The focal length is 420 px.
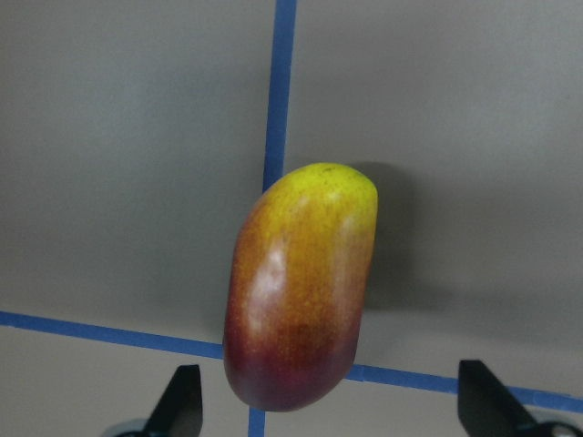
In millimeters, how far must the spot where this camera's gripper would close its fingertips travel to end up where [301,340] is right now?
16

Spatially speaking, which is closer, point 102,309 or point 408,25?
point 408,25

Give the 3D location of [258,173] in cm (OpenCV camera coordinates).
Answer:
(-1.8, -2.4, 21.6)

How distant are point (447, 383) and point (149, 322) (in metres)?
0.169

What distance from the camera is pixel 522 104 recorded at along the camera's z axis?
192 mm

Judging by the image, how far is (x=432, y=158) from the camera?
20.3 centimetres

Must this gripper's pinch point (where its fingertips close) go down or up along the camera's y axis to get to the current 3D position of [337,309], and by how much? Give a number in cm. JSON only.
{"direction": "up", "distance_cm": 2.1}

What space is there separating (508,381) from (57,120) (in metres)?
0.275

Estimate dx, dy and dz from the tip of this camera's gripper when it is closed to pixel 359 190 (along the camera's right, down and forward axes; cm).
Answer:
(1.4, -6.9, 1.2)

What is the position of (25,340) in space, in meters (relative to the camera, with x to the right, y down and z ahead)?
(-0.164, 0.074, 0.258)

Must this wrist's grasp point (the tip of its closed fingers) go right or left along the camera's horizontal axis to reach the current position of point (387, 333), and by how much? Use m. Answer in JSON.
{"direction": "right", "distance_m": 0.037}

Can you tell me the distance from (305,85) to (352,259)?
0.089m

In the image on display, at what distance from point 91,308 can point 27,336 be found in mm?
50

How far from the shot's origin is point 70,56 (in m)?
0.216

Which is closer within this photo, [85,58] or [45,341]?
[85,58]

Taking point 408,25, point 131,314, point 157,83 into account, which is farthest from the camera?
point 131,314

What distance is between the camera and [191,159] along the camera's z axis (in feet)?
0.719

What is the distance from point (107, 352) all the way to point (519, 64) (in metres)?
0.267

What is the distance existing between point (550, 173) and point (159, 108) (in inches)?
7.57

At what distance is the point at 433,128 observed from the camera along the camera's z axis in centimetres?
20.0

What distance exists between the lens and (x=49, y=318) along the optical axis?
252 millimetres

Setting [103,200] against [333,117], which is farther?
[103,200]

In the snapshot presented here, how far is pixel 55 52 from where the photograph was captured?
0.710 ft

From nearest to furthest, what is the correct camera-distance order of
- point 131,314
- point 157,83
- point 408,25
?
point 408,25 → point 157,83 → point 131,314

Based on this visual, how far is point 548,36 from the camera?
0.184 metres

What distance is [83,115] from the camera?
8.73 inches

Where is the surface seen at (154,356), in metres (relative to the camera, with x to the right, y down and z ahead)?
(-0.082, 0.080, 0.248)
